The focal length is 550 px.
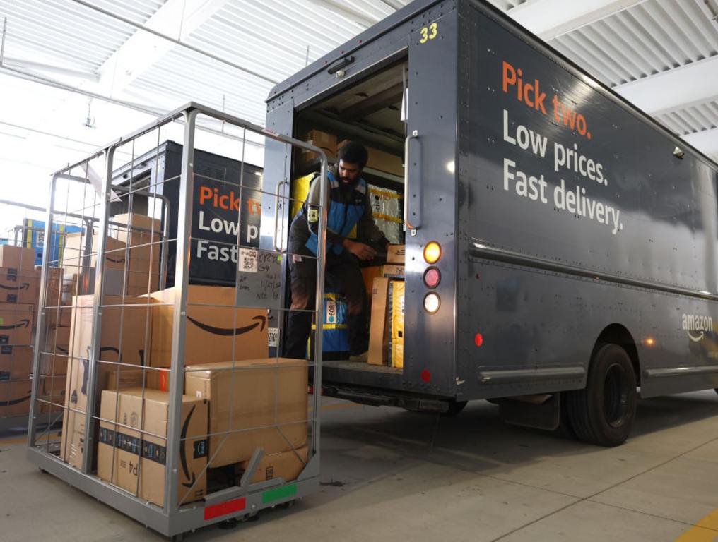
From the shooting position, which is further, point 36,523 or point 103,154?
point 103,154

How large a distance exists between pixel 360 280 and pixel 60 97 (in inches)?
457

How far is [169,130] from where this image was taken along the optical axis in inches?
598

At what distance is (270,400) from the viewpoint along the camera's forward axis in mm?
2906

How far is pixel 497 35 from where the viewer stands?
12.2ft

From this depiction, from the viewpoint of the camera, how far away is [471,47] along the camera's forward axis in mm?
3508

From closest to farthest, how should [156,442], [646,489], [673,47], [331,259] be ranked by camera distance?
[156,442] → [646,489] → [331,259] → [673,47]

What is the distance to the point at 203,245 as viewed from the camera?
720 cm

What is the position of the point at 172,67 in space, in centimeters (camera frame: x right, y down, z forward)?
(-383, -418, 1127)

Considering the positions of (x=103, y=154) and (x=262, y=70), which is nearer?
(x=103, y=154)

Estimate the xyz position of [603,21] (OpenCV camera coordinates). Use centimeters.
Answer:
(399, -408, 898)

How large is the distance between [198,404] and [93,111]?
1324 cm

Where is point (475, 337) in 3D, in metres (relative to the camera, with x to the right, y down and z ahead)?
(0.71, 0.41, 3.36)

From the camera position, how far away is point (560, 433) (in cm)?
489

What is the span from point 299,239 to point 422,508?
89.5 inches

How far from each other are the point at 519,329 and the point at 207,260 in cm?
472

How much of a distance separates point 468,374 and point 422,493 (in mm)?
778

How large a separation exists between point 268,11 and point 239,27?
0.81m

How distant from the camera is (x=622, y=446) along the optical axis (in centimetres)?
486

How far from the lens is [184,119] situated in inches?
107

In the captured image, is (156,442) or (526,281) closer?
(156,442)

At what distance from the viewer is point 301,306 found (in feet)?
14.2

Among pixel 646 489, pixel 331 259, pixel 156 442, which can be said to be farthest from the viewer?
pixel 331 259
